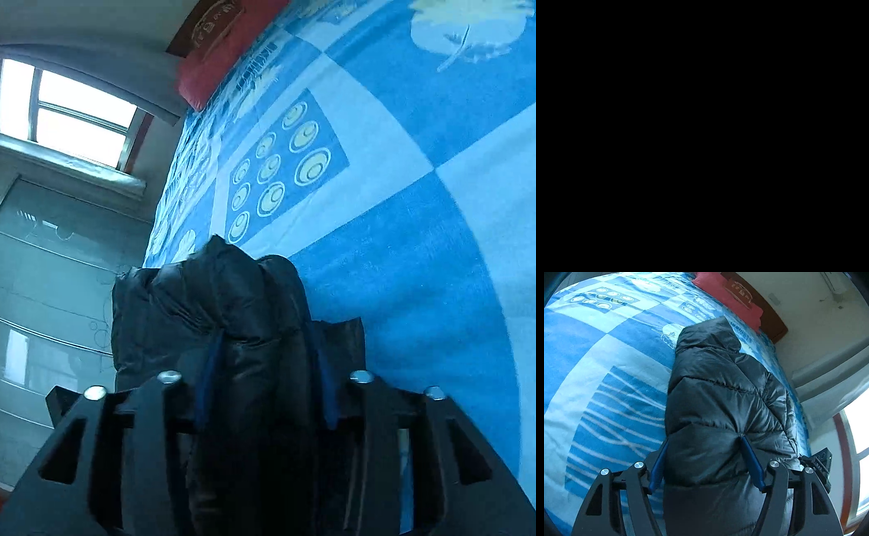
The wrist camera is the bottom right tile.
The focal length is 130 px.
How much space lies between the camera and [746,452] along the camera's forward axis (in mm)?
95

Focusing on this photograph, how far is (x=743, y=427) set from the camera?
121 millimetres

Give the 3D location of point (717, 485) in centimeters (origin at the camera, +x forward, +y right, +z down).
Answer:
(8.2, 0.8, 6.0)

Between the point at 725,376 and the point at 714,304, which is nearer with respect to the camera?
the point at 725,376

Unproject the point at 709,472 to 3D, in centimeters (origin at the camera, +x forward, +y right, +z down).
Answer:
(8.5, 0.2, 5.0)

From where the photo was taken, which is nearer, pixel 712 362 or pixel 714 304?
pixel 712 362

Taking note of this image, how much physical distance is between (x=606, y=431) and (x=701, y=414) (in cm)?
10.1

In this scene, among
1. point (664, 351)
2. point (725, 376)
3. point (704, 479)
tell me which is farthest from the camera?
point (664, 351)

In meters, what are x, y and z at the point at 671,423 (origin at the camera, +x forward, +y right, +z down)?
(0.118, -0.033, 0.018)

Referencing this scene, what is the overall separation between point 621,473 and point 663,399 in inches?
4.44

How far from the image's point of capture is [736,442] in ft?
0.35

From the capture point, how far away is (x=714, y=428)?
107 millimetres

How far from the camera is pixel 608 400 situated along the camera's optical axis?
11.3 centimetres

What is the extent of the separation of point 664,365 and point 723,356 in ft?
0.30

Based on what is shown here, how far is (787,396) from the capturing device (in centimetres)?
18.2

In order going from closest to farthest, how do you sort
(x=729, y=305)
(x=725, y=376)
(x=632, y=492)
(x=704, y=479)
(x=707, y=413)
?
1. (x=632, y=492)
2. (x=704, y=479)
3. (x=707, y=413)
4. (x=725, y=376)
5. (x=729, y=305)

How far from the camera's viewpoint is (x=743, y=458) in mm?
98

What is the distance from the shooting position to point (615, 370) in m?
0.13

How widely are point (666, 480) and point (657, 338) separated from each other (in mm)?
224

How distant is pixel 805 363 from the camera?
0.85 metres

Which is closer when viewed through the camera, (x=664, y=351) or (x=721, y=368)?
(x=721, y=368)

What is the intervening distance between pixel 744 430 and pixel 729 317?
803 mm

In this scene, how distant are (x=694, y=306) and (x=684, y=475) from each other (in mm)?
559
